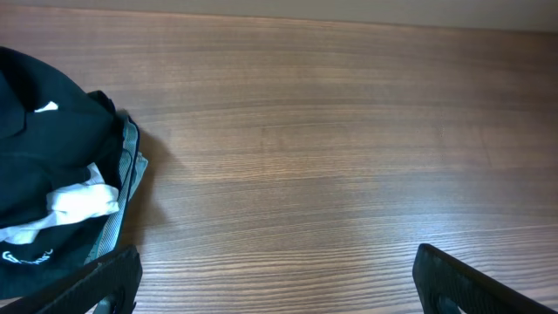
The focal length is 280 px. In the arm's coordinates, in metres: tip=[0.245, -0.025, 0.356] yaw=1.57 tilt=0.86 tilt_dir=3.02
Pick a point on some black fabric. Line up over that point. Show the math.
Black fabric: at (58, 139)
Spot straight below the gripper: (244, 271)
Offset right in the picture ≈ -0.226 m
Offset up in the picture ≈ 0.138 m
Picture right, in the arm's axes = (cos(yaw), sin(yaw)) = (cos(1.57), sin(1.57)) = (0.001, 1.000)
Picture up, in the arm's axes = (-sin(yaw), cos(yaw)) = (-1.000, 0.001)
Move = offset right * picture right + offset up * picture up = -0.226 * (0.001, 1.000) + 0.138 * (-1.000, 0.001) = (-0.138, -0.226) m
Goal = tip + move = (0.245, -0.025) + (-0.138, -0.226) = (0.107, -0.251) m
Distance to move = sqrt((-0.138)^2 + (-0.226)^2) = 0.265 m
Lined up already (within 0.02 m)? 0.265 >= 0.02, so no
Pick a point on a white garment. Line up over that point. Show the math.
White garment: at (82, 201)
Spot straight below the gripper: (244, 271)
Offset right in the picture ≈ -0.197 m
Offset up in the picture ≈ 0.074 m
Picture right, in the arm's axes = (cos(yaw), sin(yaw)) = (cos(1.57), sin(1.57)) = (0.001, 1.000)
Picture up, in the arm's axes = (-sin(yaw), cos(yaw)) = (-1.000, 0.001)
Move = offset right * picture right + offset up * picture up = -0.197 * (0.001, 1.000) + 0.074 * (-1.000, 0.001) = (-0.074, -0.197) m
Goal = tip + move = (0.245, -0.025) + (-0.074, -0.197) = (0.171, -0.222) m
Distance to move = sqrt((-0.074)^2 + (-0.197)^2) = 0.210 m
Lined up already (within 0.02 m)? 0.210 >= 0.02, so no
